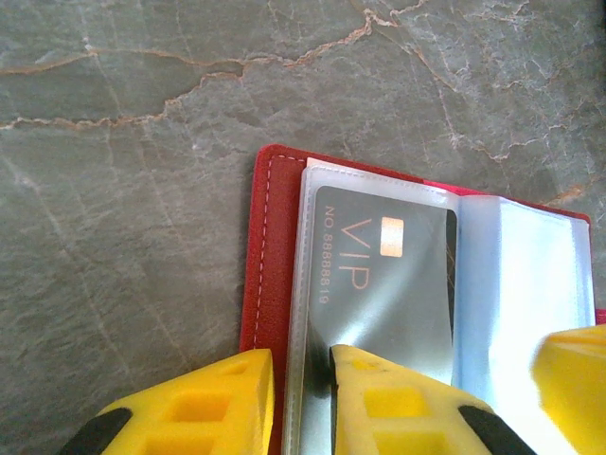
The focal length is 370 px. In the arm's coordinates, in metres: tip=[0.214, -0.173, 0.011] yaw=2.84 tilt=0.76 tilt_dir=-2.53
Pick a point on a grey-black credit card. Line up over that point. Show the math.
Grey-black credit card: pixel (387, 285)
Spot straight below the gripper: (303, 366)
Error right in the image ~ 0.025 m
Error up in the image ~ 0.020 m
Image right, in the arm's axes = (cos(yaw), sin(yaw)) = (cos(2.84), sin(2.84)) = (-0.955, 0.297)
Image up, in the arm's axes = (-sin(yaw), cos(yaw)) = (-0.297, -0.955)
Move = error right * image right + error up * image up = 0.025 * (-0.955, 0.297) + 0.020 * (-0.297, -0.955) = (-0.030, -0.012) m
Goal = tip + move = (0.214, -0.173) + (-0.030, -0.012) = (0.184, -0.185) m
Length of the move = sqrt((-0.030)**2 + (-0.012)**2) = 0.032 m
Already lined up (within 0.02 m)? 0.032 >= 0.02, so no
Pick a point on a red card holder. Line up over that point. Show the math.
Red card holder: pixel (272, 238)
Spot straight below the gripper: (303, 366)
Error right in the image ~ -0.008 m
Error up in the image ~ 0.032 m
Image right, in the arm's axes = (cos(yaw), sin(yaw)) = (cos(2.84), sin(2.84)) = (-0.955, 0.297)
Image up, in the arm's axes = (-sin(yaw), cos(yaw)) = (-0.297, -0.955)
Move = error right * image right + error up * image up = -0.008 * (-0.955, 0.297) + 0.032 * (-0.297, -0.955) = (-0.002, -0.033) m
Goal = tip + move = (0.214, -0.173) + (-0.002, -0.033) = (0.212, -0.206) m
Length of the move = sqrt((-0.002)**2 + (-0.033)**2) = 0.033 m
Already lined up (within 0.02 m)? 0.033 >= 0.02, so no
